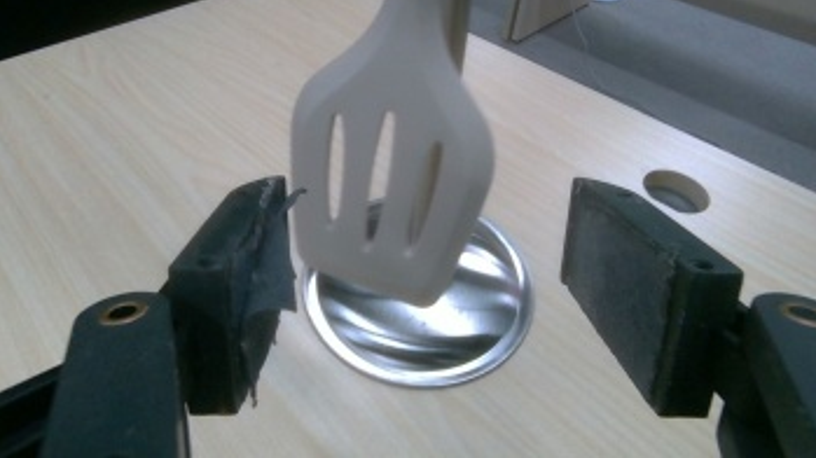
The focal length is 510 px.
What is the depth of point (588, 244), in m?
0.093
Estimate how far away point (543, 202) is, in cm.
39.0
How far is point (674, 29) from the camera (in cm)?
234.7
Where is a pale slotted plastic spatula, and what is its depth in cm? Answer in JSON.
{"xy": [393, 178], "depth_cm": 18.5}
